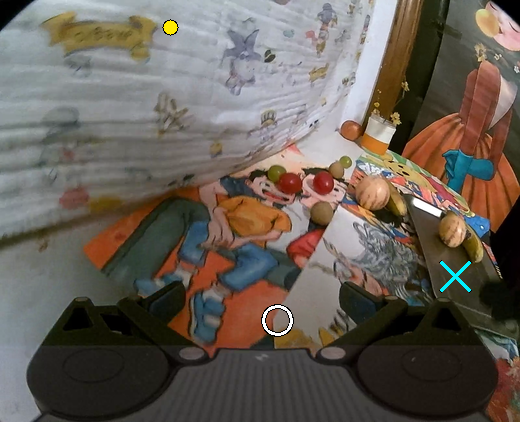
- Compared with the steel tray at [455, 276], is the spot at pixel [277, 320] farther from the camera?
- No
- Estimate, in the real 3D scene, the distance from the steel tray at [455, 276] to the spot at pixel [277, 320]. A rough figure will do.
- About 287 millimeters
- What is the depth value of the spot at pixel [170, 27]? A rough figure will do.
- About 108 millimeters
